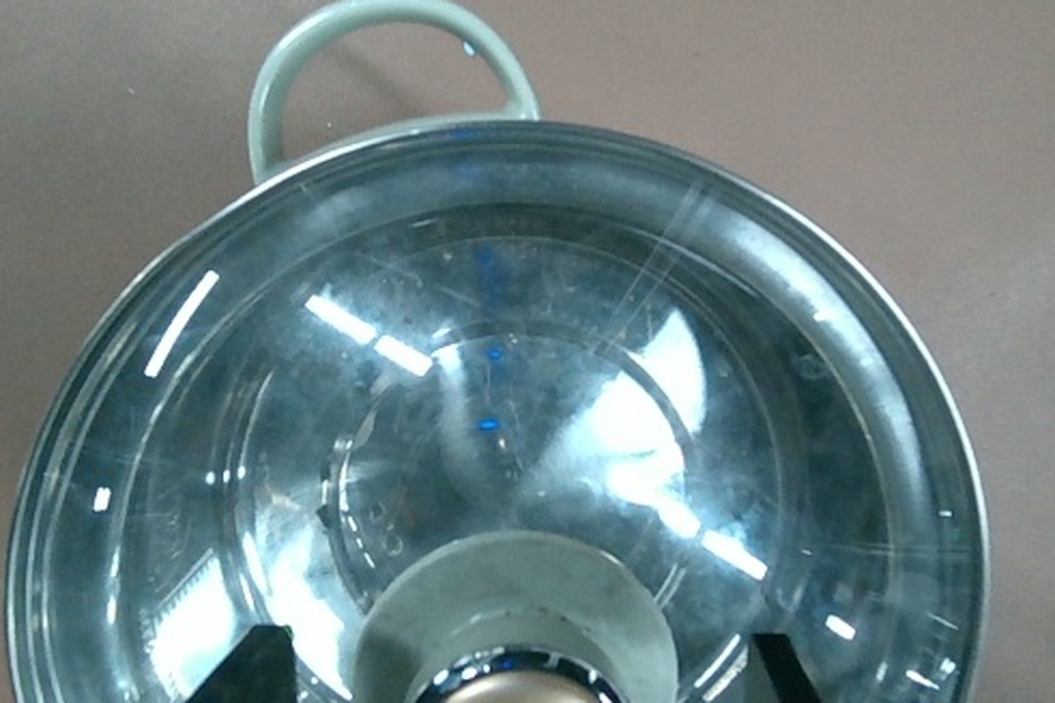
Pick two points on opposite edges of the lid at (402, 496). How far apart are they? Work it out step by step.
Physical size ~ 22.2 cm
Opposite edges: (20, 496), (978, 496)
Apparent size = 978 - 20 = 958 px
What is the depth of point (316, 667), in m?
0.24
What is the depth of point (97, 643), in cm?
20.6
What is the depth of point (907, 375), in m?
0.20
